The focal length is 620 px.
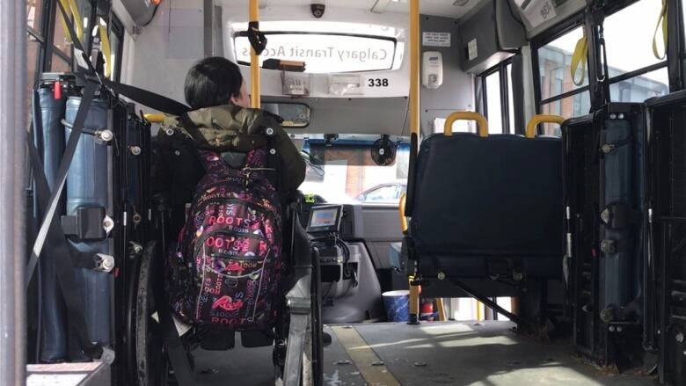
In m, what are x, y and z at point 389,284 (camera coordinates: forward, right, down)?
(6.32, 0.47, 0.93)

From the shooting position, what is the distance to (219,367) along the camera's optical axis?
3270 millimetres

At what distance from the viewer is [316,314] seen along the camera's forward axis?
2416 millimetres

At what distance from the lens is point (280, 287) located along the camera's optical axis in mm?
2408

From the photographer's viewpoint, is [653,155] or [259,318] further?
[653,155]

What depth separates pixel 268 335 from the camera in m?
2.47

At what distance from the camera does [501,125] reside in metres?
5.64

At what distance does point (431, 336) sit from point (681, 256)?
67.9 inches

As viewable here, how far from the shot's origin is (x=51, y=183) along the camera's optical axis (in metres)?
1.92

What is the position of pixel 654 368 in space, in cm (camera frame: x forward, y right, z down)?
(297, 149, 84)

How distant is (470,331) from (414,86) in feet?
5.44

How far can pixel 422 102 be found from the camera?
5785mm

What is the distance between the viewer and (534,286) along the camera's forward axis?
394 cm

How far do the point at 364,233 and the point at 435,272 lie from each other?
2539mm

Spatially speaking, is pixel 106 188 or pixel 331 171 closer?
pixel 106 188

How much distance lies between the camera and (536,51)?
511cm

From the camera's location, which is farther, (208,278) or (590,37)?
(590,37)

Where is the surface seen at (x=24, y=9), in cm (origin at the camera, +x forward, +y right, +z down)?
(88, -45, -26)

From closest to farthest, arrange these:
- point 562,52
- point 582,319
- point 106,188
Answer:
point 106,188
point 582,319
point 562,52

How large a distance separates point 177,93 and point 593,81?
3.00 meters

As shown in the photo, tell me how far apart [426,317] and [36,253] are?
199 inches

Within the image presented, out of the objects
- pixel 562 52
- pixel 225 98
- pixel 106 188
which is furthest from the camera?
pixel 562 52

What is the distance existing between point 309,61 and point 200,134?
3.10 metres
